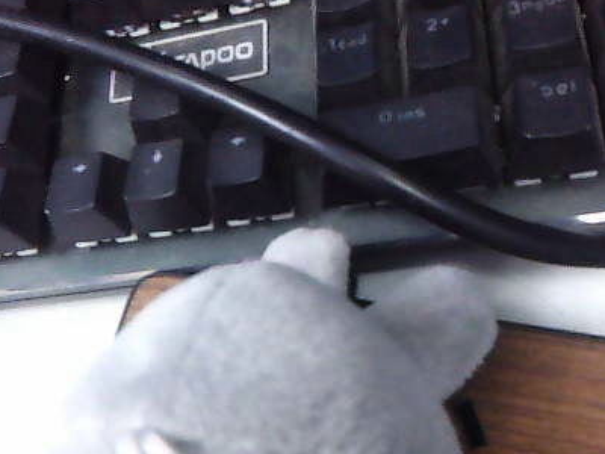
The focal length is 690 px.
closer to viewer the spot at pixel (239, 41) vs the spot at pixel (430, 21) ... spot at pixel (430, 21)
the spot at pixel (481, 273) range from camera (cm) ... 16.1
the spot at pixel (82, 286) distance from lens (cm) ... 16.3
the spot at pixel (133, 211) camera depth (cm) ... 15.1
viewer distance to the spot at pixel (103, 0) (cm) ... 17.1
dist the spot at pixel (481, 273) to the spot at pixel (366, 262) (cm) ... 3.0
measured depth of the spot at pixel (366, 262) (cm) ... 15.1
